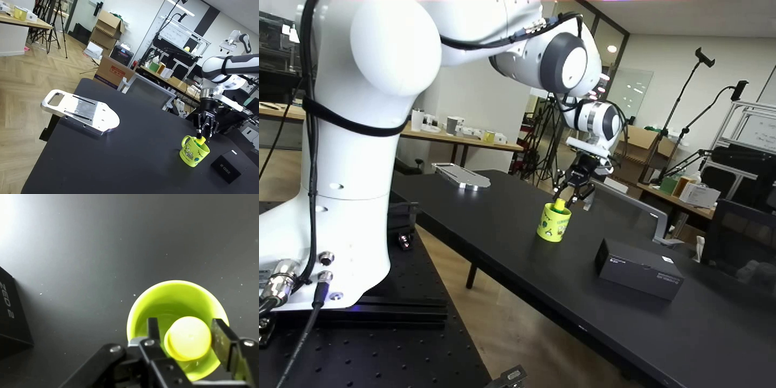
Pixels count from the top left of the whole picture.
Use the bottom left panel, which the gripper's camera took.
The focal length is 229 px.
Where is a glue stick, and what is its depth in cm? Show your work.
Location: (190, 337)
Endpoints: (187, 316), (187, 361)
Apparent span = 361 - 316 = 45 px
Actual span ~ 3.1 cm
Depth = focal length * actual span / apparent span = 229 * 3.1 / 45 = 15.8 cm
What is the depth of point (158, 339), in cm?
13.3
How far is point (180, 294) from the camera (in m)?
0.217
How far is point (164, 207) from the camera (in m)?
0.334
